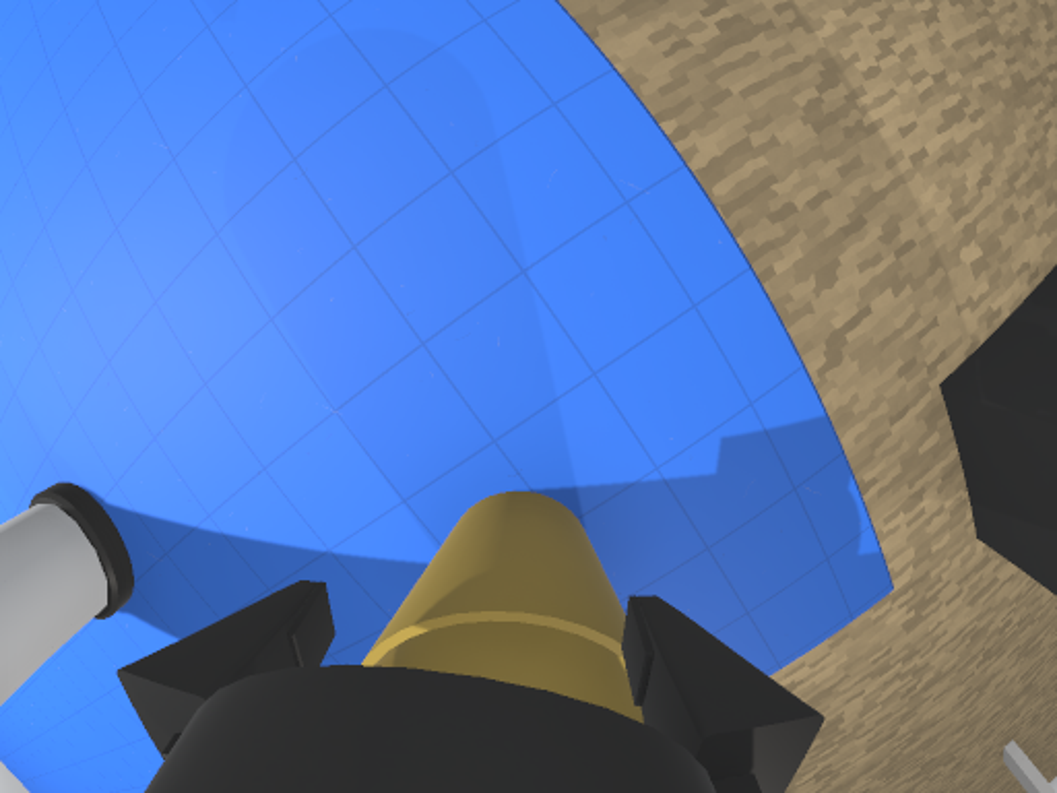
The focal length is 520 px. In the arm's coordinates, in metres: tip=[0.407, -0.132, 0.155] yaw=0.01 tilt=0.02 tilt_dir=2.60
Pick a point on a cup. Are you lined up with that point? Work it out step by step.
Cup: pixel (517, 581)
Where the gripper would land: (505, 453)
Error right in the image ≈ 0.008 m
Error up in the image ≈ -0.006 m
Image right, in the arm's axes = (cos(yaw), sin(yaw)) = (cos(0.01), sin(0.01)) = (1.000, 0.010)
Image up, in the arm's axes = (-sin(yaw), cos(yaw)) = (-0.010, 1.000)
Move = error right × image right + error up × image up = 0.008 × (1.000, 0.010) + (-0.006) × (-0.010, 1.000) = (0.008, -0.006) m
Goal = tip + move = (0.407, -0.132) + (0.008, -0.006) = (0.415, -0.138) m
Length of the move = √(0.008² + (-0.006)²) = 0.010 m
Lined up (within 0.02 m)? 0.010 < 0.02, so yes
